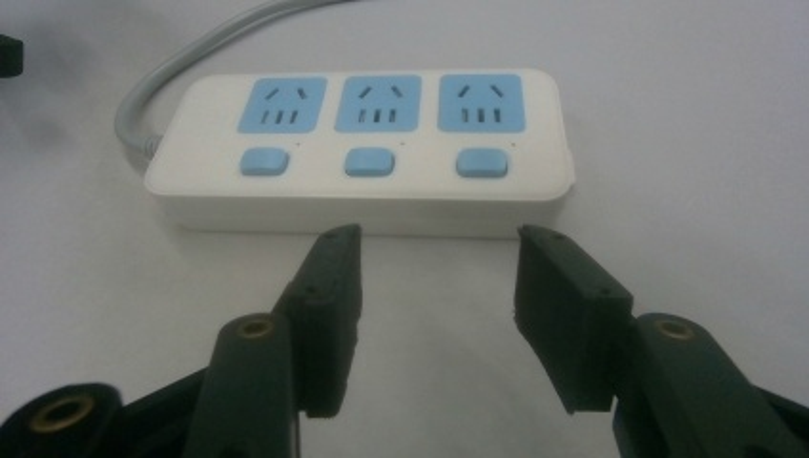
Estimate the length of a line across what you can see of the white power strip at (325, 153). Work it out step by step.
True size ≈ 16.2 cm
Opposite edges: (157, 153), (567, 153)
Apparent size = 567 − 157 = 410 px
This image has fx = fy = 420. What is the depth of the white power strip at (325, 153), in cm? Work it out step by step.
Depth = focal length × true size ÷ apparent size = 420 × 16.2 ÷ 410 = 16.6 cm
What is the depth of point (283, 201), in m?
0.156
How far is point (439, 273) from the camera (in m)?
0.163
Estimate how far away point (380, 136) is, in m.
0.163
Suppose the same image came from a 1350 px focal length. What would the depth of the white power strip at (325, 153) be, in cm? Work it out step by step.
Depth = focal length × true size ÷ apparent size = 1350 × 16.2 ÷ 410 = 53.3 cm
